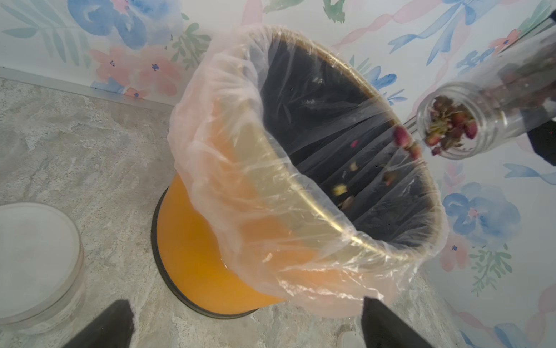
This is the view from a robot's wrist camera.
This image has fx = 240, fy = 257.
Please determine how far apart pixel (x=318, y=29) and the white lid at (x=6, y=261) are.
~497mm

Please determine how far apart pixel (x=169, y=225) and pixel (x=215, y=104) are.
~186mm

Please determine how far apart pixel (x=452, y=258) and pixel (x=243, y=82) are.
~788mm

